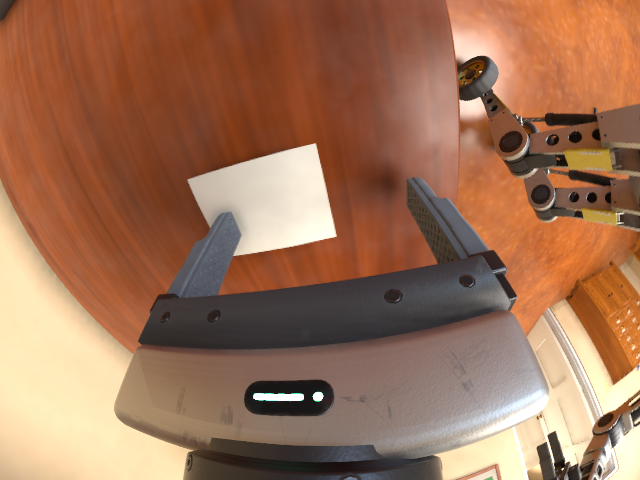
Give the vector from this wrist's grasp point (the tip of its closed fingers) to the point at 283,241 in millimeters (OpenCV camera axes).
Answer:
(-26, 21, 28)

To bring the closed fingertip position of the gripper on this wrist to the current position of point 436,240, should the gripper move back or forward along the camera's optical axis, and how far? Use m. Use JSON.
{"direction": "back", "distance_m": 0.047}

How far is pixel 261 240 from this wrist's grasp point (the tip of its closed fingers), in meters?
0.054

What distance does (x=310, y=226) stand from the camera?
17.3 cm

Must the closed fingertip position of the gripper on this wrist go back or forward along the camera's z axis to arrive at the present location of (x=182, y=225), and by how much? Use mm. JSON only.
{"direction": "forward", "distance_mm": 19}

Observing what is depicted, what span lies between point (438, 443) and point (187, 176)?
180mm

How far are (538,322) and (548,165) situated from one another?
2.671 metres

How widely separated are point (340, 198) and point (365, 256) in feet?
0.183

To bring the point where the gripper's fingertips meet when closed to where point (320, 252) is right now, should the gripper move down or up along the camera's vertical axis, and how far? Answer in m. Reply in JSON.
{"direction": "down", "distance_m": 0.030}

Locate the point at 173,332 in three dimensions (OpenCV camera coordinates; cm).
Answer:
(-4.4, 2.8, 6.2)

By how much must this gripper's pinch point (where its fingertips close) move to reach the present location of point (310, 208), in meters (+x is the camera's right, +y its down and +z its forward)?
(-0.005, -0.001, 0.013)

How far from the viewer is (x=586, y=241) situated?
124.0 cm

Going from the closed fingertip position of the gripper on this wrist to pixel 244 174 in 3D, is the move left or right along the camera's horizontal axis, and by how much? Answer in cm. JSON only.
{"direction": "left", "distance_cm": 4.6}

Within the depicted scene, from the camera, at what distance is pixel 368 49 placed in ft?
0.346

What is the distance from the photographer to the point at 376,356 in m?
0.046

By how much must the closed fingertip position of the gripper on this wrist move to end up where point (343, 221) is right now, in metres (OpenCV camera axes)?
(0.018, 0.007, 0.022)

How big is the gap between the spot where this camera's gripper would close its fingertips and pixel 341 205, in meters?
0.021

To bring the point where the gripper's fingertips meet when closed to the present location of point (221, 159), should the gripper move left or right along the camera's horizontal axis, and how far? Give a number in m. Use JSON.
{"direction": "left", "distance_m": 0.061}

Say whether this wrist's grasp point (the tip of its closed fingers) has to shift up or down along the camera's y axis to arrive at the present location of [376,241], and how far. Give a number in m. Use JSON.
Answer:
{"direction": "down", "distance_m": 0.021}

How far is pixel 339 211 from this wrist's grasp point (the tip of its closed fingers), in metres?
0.022
